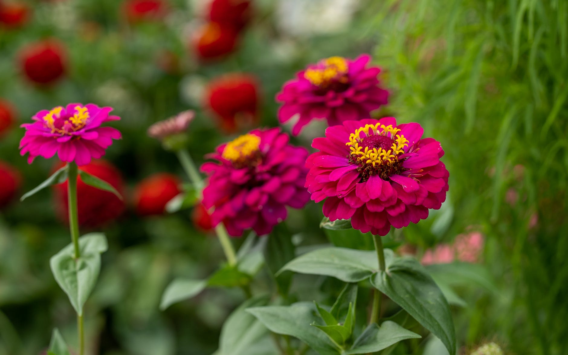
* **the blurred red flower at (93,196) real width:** 5.8 centimetres
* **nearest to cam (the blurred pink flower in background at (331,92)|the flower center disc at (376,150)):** the flower center disc
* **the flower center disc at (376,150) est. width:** 2.5 centimetres
